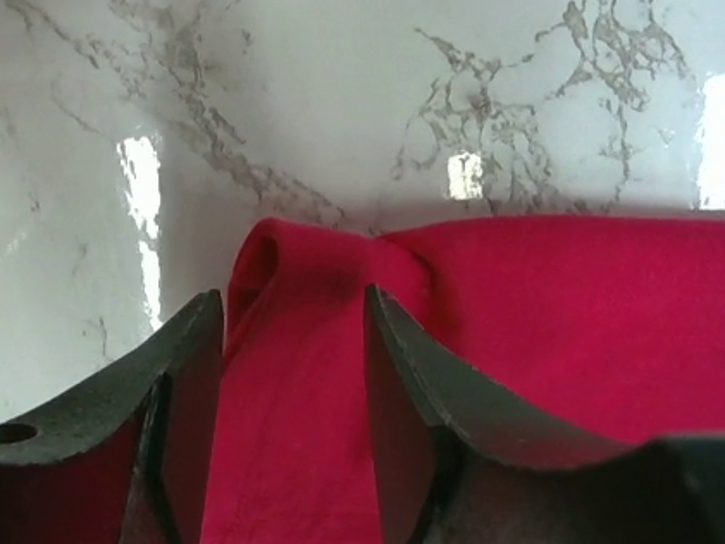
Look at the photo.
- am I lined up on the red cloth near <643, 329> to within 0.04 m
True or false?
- false
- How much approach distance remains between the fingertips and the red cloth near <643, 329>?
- The red cloth near <643, 329> is 0.008 m ahead.
